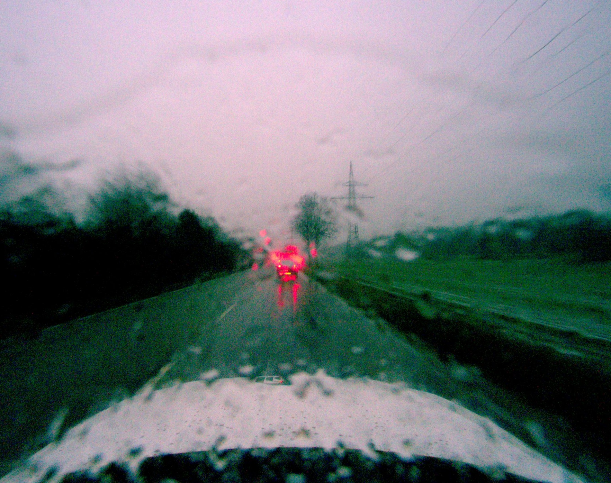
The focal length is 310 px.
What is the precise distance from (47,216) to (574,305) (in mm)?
31173

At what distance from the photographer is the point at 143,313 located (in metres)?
8.92

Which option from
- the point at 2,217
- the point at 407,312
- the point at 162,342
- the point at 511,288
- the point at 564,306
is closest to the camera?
the point at 162,342

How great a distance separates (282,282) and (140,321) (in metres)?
15.6

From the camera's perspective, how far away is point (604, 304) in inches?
798

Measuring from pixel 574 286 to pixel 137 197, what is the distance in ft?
125

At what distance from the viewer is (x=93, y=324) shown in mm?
7090

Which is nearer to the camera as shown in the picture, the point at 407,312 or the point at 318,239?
the point at 407,312

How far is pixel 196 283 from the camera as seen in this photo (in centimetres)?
1956

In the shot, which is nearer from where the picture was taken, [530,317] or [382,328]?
[382,328]

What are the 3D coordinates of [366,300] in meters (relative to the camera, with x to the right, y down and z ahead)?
(2.12, 2.08, 11.30)

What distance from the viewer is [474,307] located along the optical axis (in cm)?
1800

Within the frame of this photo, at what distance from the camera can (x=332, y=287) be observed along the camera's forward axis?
1687 centimetres

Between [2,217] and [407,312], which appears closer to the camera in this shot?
[407,312]

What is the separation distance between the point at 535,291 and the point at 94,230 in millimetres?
33549

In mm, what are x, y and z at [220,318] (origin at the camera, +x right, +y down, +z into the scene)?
(-2272, 1989, 7882)

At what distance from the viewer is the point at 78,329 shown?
22.1 ft

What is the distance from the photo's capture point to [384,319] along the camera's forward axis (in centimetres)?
816

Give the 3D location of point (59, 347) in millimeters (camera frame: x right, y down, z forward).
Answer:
(-4534, 1922, 5235)

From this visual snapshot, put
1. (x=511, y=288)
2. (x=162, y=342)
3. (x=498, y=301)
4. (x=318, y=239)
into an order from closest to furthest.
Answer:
1. (x=162, y=342)
2. (x=498, y=301)
3. (x=511, y=288)
4. (x=318, y=239)

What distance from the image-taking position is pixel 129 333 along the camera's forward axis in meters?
6.24

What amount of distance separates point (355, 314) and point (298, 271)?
1410 centimetres

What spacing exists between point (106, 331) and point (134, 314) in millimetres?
2145
